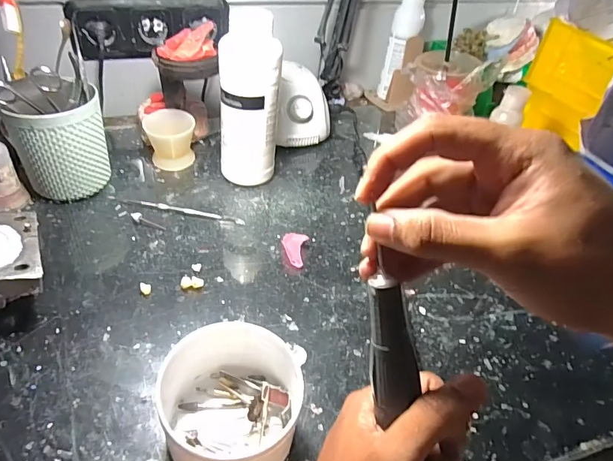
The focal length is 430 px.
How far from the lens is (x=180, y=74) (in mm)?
468

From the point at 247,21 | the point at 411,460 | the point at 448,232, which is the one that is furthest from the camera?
the point at 247,21

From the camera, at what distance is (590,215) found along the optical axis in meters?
0.175

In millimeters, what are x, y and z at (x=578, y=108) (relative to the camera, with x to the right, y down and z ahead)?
(355, -160, 591)

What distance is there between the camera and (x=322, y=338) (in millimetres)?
374

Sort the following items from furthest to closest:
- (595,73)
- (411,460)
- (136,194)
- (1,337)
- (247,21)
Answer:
(595,73) > (136,194) > (247,21) > (1,337) > (411,460)

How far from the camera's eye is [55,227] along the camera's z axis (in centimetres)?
43.2

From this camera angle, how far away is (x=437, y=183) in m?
0.219

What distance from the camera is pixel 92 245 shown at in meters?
0.423

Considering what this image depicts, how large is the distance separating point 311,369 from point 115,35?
51.9 centimetres

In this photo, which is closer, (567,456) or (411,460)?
(411,460)

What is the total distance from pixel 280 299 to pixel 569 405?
25.1 centimetres

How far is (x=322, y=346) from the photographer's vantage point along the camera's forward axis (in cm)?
36.7

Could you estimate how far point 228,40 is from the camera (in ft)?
1.428

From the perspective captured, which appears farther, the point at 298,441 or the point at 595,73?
the point at 595,73

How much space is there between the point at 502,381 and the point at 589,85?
1.377 feet

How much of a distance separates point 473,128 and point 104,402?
304 millimetres

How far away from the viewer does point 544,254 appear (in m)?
0.175

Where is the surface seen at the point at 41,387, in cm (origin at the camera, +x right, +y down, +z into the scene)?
(-20.1, 11.9, 30.6)

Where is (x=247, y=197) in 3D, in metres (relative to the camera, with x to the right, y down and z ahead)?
(-0.073, -0.041, 0.513)

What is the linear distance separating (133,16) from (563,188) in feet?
1.907

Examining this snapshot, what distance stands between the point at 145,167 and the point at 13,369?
289mm

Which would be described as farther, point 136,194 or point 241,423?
point 136,194
